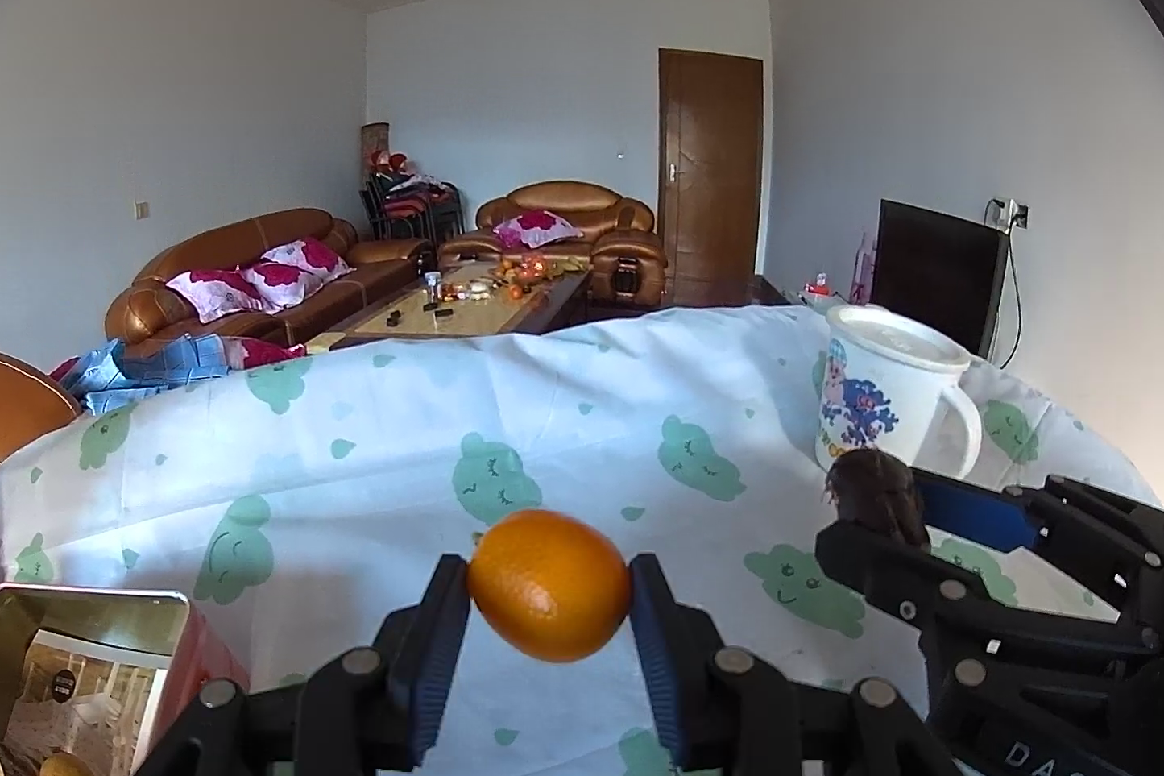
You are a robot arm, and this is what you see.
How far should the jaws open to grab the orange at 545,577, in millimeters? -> Something like 38 millimeters.
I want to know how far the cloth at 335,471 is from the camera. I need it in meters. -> The cloth at 335,471 sits about 0.252 meters away.
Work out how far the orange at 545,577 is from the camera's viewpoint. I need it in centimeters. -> Approximately 10.4 centimeters.
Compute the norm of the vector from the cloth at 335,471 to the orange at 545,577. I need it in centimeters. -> About 18.8 centimeters apart.
